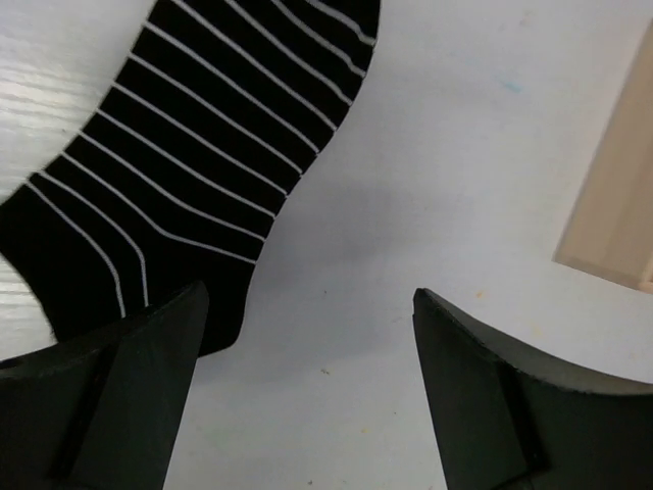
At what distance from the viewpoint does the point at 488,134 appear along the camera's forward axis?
0.213m

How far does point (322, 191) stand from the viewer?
0.605 feet

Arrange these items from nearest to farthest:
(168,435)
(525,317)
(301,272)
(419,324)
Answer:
(168,435) → (419,324) → (301,272) → (525,317)

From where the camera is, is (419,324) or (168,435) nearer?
(168,435)

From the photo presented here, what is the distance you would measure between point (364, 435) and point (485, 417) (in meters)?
0.177

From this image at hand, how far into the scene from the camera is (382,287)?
8.43 inches

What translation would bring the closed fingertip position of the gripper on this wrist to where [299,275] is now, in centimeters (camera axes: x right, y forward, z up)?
(-0.6, 4.3, 0.4)

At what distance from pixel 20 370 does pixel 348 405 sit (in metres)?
0.186

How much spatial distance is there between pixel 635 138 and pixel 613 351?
190mm

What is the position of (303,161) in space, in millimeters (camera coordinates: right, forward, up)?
(-9, 172, 37)

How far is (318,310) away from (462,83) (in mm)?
134

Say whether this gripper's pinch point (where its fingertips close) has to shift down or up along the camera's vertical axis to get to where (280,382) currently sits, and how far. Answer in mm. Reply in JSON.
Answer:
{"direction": "down", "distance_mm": 52}

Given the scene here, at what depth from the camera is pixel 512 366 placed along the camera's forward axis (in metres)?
0.077

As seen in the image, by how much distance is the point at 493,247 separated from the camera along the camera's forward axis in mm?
239

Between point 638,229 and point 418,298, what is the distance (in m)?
0.168

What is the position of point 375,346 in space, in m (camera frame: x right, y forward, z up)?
(0.029, 0.225, -0.056)

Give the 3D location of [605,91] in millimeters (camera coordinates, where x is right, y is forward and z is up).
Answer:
(170, 239, 94)

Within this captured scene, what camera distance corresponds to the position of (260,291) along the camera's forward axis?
0.611ft

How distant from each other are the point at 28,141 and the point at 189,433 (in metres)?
0.144

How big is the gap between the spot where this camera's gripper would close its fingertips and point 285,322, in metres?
0.053

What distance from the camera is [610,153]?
0.246 meters

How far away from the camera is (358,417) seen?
0.235 metres

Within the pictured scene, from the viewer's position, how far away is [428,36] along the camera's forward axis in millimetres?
182

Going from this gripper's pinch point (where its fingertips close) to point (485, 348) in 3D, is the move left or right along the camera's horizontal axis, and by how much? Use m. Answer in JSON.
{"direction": "right", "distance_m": 0.042}

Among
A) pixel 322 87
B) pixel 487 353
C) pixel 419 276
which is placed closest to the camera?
pixel 487 353

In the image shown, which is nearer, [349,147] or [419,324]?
[419,324]
